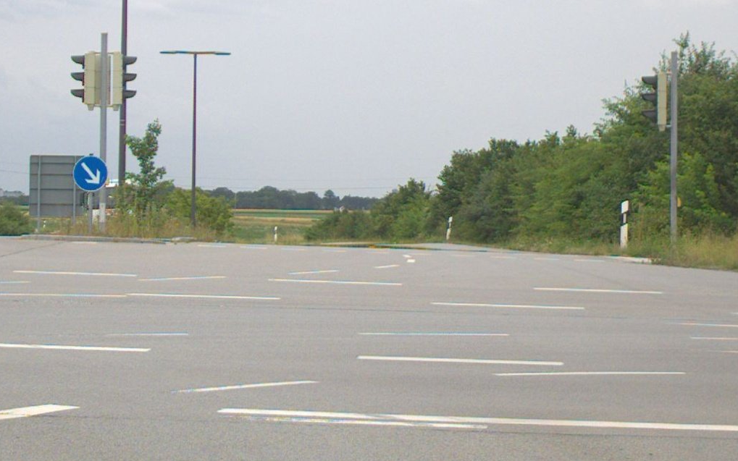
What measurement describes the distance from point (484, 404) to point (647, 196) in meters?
39.8

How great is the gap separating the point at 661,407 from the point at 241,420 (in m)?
2.91

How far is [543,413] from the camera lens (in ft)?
48.1

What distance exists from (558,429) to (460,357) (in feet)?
14.3

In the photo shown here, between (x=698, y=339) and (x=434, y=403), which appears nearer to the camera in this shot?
(x=434, y=403)

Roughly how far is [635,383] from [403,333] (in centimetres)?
369

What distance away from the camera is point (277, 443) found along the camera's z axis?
12874 mm

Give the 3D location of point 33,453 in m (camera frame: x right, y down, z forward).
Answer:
(-1.64, 1.09, 12.11)

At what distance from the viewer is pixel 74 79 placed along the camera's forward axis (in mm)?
41186

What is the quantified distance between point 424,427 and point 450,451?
1031mm

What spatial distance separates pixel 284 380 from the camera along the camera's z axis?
16095 millimetres

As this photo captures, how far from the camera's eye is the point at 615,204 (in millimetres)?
56655

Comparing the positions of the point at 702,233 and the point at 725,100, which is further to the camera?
the point at 725,100

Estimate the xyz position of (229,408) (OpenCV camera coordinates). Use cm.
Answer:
(-81, 103, 1438)

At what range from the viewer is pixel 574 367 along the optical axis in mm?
17910

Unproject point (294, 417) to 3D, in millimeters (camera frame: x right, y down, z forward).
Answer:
(-425, 1056, 14119)

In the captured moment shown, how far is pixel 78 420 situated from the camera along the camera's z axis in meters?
13.5

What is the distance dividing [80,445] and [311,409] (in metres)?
2.25

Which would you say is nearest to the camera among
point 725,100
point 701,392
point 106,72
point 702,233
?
point 701,392

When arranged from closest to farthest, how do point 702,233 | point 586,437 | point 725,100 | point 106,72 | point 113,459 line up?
point 113,459
point 586,437
point 702,233
point 106,72
point 725,100

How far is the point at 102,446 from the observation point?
12550 millimetres

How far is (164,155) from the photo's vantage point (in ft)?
158
